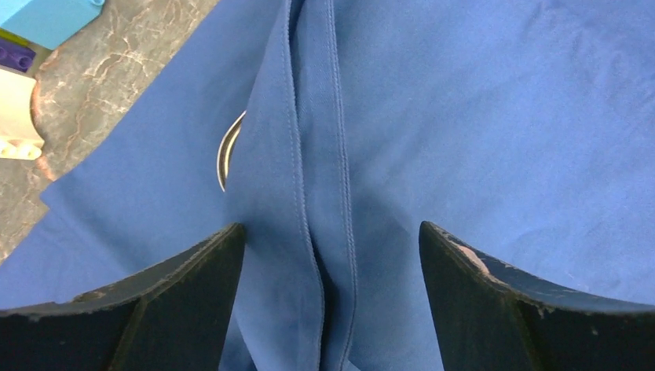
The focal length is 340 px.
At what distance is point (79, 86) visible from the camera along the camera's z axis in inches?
9.28

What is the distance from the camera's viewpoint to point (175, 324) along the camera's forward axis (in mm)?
84

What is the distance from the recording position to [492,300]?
0.078 meters

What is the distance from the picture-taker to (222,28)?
0.221 meters

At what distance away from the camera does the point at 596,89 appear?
0.523 feet

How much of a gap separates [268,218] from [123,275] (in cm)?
17.5

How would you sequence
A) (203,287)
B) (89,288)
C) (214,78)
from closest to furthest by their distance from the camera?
1. (203,287)
2. (214,78)
3. (89,288)

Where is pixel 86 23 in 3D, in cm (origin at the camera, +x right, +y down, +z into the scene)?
(-16.2, -10.9, 23.1)

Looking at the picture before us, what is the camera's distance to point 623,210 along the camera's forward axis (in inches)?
6.02

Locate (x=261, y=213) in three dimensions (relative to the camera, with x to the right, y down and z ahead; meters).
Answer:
(-0.026, 0.011, 0.133)

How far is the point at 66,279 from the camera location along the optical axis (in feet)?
0.815

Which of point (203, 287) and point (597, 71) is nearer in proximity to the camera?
point (203, 287)

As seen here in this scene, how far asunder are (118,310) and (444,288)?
3.64 inches

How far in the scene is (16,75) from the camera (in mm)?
227

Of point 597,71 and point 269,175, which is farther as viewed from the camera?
point 597,71

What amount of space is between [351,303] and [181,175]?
0.159 metres

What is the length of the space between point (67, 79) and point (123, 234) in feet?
0.372

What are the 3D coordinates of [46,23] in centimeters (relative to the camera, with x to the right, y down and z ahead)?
(-17.7, -10.2, 21.7)

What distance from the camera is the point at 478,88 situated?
0.569ft

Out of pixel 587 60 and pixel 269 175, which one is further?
pixel 587 60

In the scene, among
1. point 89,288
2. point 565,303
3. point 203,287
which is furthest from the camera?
point 89,288

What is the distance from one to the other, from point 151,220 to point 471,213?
8.18 inches
